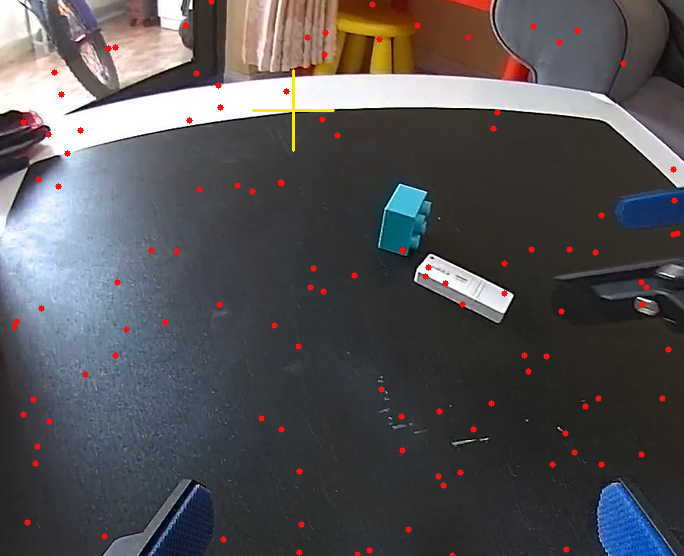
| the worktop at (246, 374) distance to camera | 0.23 m |
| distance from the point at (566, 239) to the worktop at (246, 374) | 0.25 m |
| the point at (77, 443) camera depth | 0.20 m |
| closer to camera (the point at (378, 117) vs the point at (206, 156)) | the point at (206, 156) |
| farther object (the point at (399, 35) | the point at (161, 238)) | the point at (399, 35) |
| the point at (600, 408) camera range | 0.22 m |
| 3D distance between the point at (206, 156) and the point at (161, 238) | 0.10 m |
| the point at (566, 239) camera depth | 0.33 m |
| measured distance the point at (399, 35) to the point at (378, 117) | 1.04 m |
